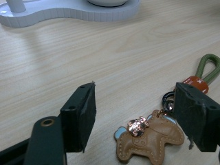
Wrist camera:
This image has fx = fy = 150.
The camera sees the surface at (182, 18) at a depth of 28.1 cm.
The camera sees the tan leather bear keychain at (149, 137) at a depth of 11.8 cm.
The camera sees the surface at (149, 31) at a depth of 23.9 cm.
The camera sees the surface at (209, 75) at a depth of 17.0 cm.
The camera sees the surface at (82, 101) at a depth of 7.7 cm.
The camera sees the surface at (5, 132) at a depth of 12.3 cm.
